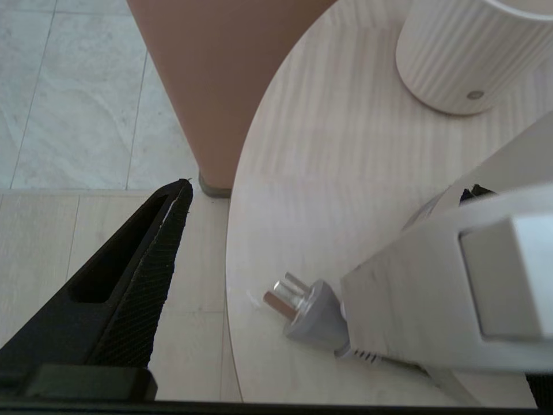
Depth of the surface at (83, 25) from the viewer?
A: 2.40 meters B: 1.27 meters C: 0.67 meters
B
Of the surface at (53, 86) and the surface at (281, 153), which is a longer way from the camera?
A: the surface at (53, 86) B: the surface at (281, 153)
A
Which of the surface at (313, 305) or the surface at (106, 151) is the shorter distance from the camera?
A: the surface at (313, 305) B: the surface at (106, 151)
A
Is it the case that the surface at (327, 324) lies farther from the camera than the surface at (182, 143)?
A: No B: Yes
A
